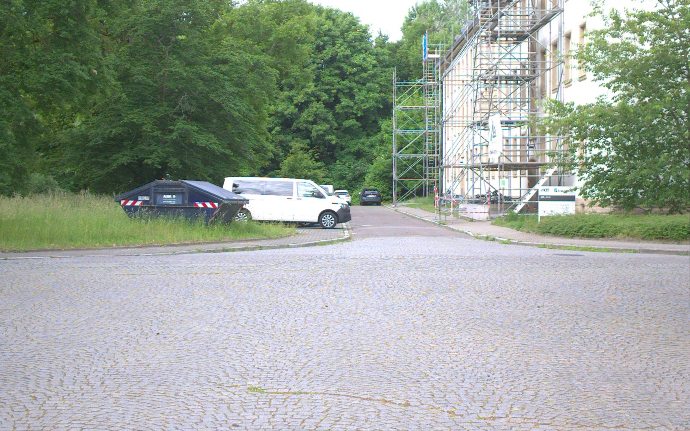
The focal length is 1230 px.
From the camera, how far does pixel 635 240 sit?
111 feet

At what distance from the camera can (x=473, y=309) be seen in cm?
1535

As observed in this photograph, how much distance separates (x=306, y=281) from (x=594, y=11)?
30.6m

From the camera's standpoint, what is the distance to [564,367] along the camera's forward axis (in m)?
10.5

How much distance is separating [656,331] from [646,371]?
2.89 m

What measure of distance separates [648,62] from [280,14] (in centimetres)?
4405

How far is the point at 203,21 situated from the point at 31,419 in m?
57.7

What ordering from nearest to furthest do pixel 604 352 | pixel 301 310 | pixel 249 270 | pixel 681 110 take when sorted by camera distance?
pixel 604 352 < pixel 301 310 < pixel 249 270 < pixel 681 110

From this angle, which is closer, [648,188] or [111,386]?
[111,386]

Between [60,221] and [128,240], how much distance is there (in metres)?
1.76

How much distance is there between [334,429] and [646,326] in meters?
6.82

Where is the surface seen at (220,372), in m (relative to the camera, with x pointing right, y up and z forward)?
(-0.99, -1.31, 10.05)

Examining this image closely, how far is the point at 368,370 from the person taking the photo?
10153 millimetres

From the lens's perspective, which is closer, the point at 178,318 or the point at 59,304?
the point at 178,318

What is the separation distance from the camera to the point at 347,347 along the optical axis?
11583 mm

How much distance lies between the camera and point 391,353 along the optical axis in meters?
11.2

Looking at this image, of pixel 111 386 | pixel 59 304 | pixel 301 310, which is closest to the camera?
pixel 111 386

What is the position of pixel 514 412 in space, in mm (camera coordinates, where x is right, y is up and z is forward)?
(1164, -1360, 8362)

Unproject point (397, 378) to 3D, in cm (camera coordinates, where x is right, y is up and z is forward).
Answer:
(43, -132, 979)

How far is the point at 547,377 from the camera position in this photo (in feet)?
32.5

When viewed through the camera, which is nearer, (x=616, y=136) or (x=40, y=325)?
(x=40, y=325)

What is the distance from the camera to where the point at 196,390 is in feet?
30.0

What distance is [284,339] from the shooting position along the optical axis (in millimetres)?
12325
